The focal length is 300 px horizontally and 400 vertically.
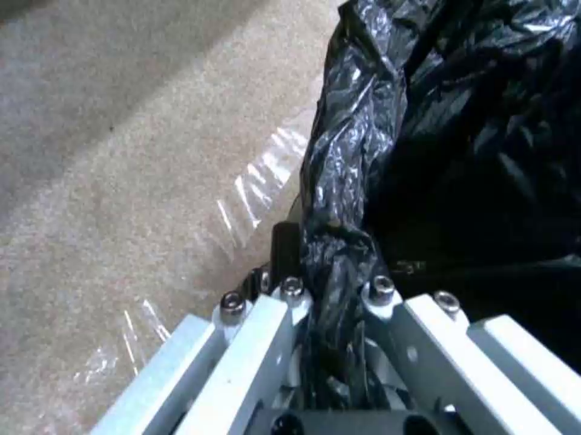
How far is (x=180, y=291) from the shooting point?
1.052 feet

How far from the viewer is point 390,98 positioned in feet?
0.459

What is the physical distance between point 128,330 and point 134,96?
0.210 m

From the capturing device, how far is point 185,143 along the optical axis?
1.221 ft

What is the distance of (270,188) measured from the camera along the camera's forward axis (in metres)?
0.401

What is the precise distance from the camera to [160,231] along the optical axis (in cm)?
33.1

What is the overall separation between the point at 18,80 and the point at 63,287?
7.12 inches

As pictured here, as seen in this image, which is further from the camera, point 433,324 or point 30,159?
point 30,159

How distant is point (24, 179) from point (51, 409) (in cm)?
16.8

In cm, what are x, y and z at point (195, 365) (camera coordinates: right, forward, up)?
(-2.4, 7.5, -2.8)

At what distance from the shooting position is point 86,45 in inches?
14.07

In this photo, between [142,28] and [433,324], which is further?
[142,28]

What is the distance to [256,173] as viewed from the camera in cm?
40.0

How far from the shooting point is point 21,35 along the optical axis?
1.087 feet

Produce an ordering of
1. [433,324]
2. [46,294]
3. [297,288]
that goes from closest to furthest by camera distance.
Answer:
[433,324] → [297,288] → [46,294]

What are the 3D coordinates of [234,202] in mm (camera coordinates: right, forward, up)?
(-69, 375, 14)

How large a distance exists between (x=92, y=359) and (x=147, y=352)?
0.046 metres
